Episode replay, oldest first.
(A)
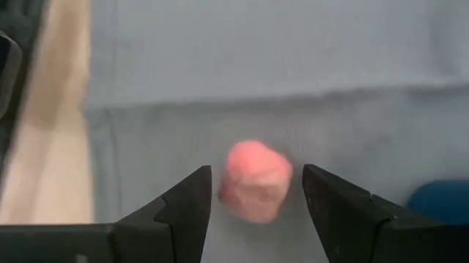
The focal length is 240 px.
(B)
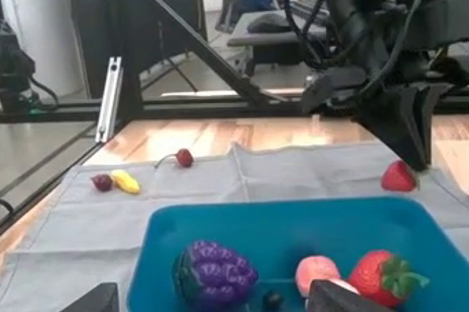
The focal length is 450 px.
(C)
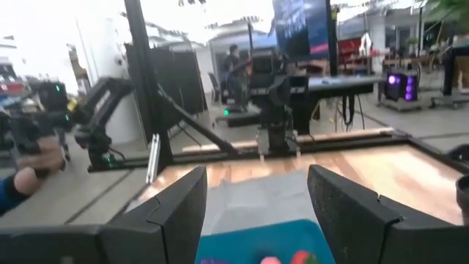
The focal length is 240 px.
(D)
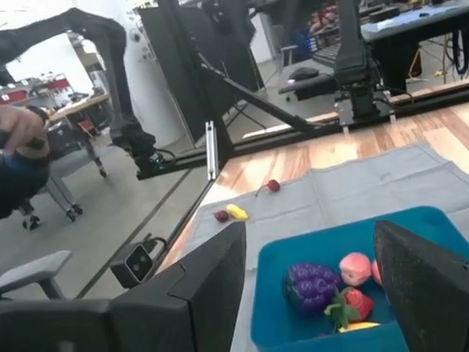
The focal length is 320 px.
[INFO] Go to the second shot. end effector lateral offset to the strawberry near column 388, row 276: Right 128 millimetres.
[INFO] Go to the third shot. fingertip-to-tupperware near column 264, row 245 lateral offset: Right 28 millimetres.
